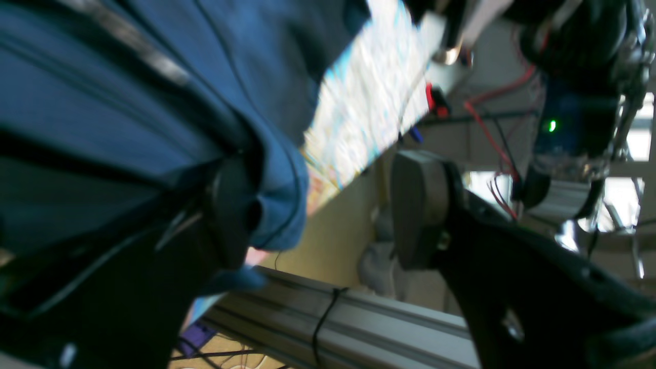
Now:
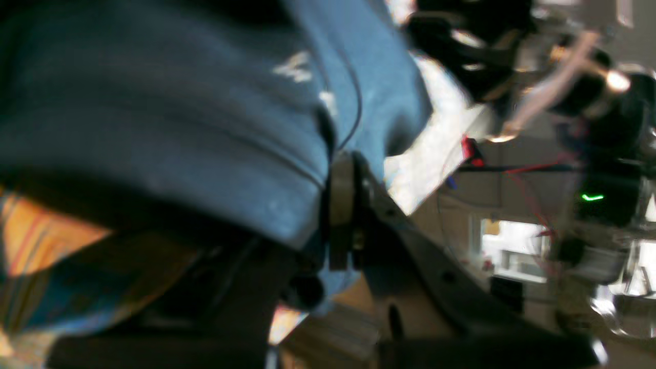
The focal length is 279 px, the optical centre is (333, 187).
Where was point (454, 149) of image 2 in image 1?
[413, 93]
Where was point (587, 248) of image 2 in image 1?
[553, 184]
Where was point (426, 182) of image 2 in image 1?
[384, 133]
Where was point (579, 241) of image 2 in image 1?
[544, 177]
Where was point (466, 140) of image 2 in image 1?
[430, 89]
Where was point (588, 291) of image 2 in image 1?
[554, 229]
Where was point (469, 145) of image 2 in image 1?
[433, 94]
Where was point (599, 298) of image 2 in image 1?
[566, 236]
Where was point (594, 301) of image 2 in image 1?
[562, 238]
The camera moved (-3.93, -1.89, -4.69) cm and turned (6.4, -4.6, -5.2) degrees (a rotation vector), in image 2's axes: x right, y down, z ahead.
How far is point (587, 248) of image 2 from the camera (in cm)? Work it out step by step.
Match in image 1: (553, 184)
Lens distortion: small
Without the rotation = (553, 184) rotated by (-6.4, 4.6, 5.2) degrees = (592, 239)
Parallax in y = 239 - 248 = -9 px, too small to triangulate
Depth ~ 29.4 cm
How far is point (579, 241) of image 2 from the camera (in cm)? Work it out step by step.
Match in image 1: (544, 177)
Lens distortion: small
Without the rotation = (544, 177) rotated by (-6.4, 4.6, 5.2) degrees = (582, 230)
Parallax in y = 230 - 241 = -11 px
Pixels from centre = 230 - 187 = 43 px
Depth = (focal length * move down - pixels from centre * move ahead) / parallax = (279 * (-1.89) - 43 * (-4.69)) / (-11) = (-527.31 - (-201.67)) / (-11) = -325.64 / (-11) = 29.6 cm
